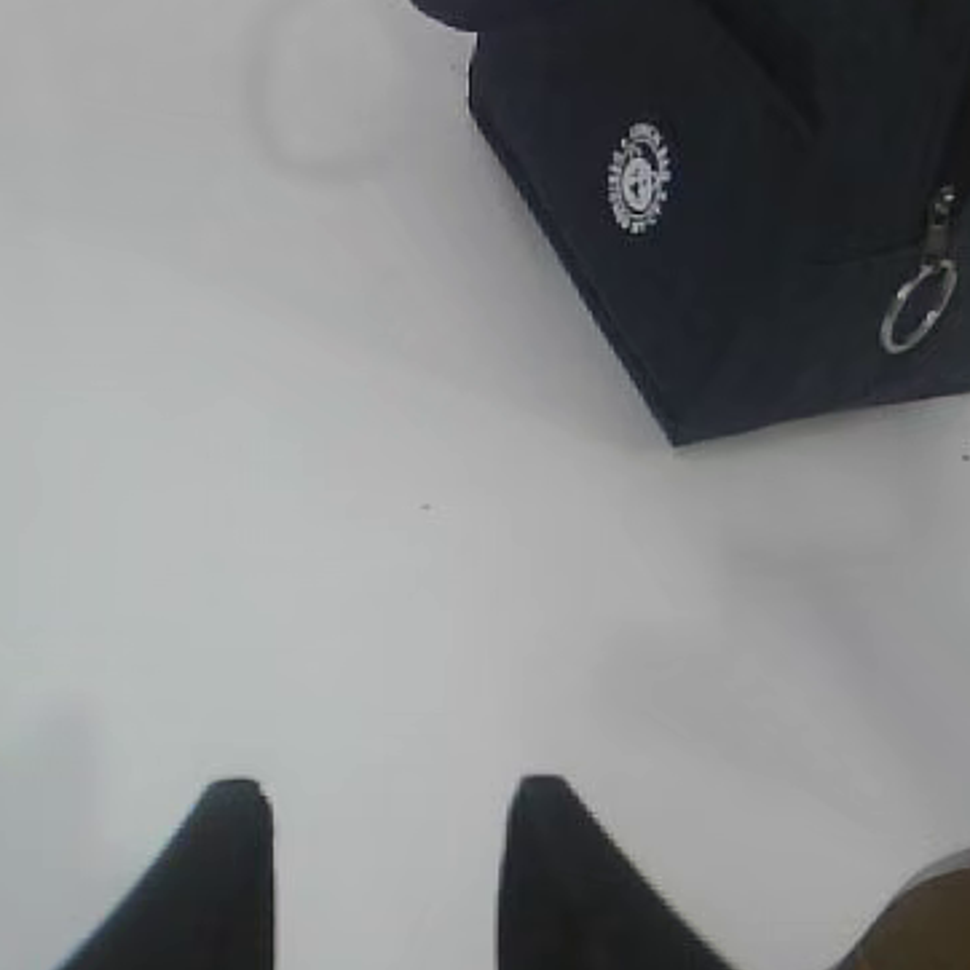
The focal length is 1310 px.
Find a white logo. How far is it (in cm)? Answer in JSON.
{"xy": [639, 180], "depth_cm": 45.4}
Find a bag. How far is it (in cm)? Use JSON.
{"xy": [781, 140], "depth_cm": 38.5}
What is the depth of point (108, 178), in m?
0.573
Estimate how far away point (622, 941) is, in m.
0.089
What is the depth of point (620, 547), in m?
0.443
